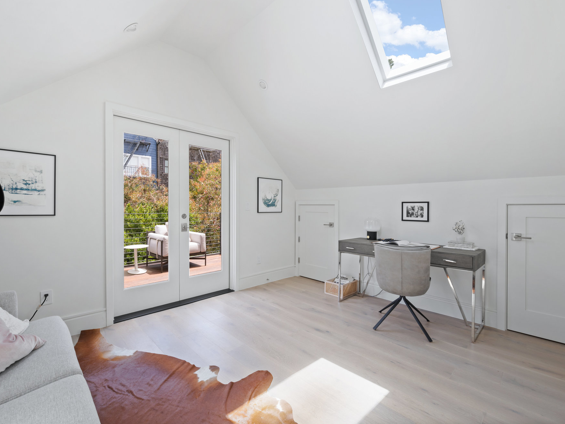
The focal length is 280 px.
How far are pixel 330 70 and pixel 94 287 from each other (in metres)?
3.00

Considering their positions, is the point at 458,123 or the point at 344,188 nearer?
the point at 458,123

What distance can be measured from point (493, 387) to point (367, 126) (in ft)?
7.74

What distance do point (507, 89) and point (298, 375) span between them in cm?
255

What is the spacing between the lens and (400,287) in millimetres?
2590

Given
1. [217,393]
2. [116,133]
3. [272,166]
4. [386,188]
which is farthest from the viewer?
[272,166]

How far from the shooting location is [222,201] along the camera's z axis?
3.65 m

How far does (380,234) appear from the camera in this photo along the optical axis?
11.8 feet

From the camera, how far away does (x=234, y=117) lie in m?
3.73

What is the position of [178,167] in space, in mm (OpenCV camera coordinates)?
(-1192, -509, 3179)

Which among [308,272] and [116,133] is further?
[308,272]

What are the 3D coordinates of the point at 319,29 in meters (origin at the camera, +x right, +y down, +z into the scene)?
(0.31, -1.57, 2.46)

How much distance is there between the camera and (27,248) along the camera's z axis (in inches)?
87.0

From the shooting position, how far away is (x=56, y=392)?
1.12 m

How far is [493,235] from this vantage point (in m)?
2.80

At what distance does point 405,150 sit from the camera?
300 centimetres

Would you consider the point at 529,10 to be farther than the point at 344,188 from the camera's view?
No

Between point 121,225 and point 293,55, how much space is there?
2.39 meters

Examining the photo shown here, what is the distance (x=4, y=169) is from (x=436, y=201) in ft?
13.0

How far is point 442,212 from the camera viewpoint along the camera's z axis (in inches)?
122

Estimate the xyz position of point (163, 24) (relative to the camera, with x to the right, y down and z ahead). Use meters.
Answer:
(-1.08, -1.69, 2.51)

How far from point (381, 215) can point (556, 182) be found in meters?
1.57

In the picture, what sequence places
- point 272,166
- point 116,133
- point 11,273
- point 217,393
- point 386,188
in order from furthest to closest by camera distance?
point 272,166
point 386,188
point 116,133
point 11,273
point 217,393
